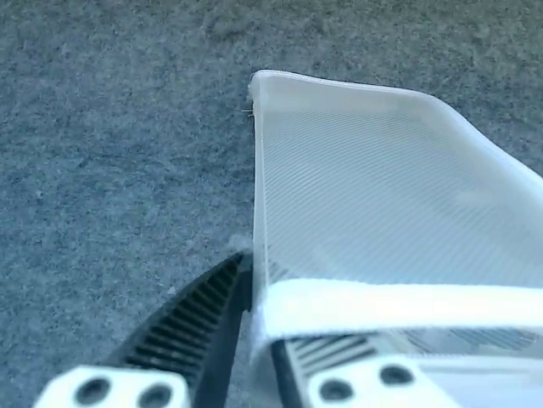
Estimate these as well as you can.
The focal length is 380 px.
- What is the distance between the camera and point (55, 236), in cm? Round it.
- around 26 cm
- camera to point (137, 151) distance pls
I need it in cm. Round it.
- around 27 cm
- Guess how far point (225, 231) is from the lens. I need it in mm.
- around 260 mm
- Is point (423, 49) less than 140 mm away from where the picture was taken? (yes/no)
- no
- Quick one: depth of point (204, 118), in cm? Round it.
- around 28 cm
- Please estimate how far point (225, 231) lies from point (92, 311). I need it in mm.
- around 99 mm
